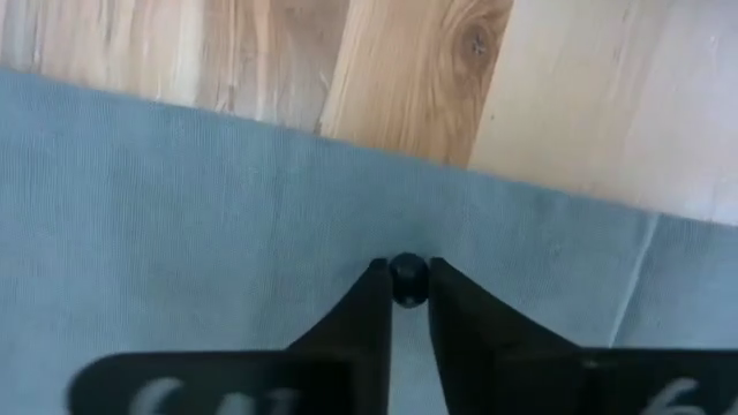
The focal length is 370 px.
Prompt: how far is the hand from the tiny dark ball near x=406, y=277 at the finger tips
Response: 0.4 cm.

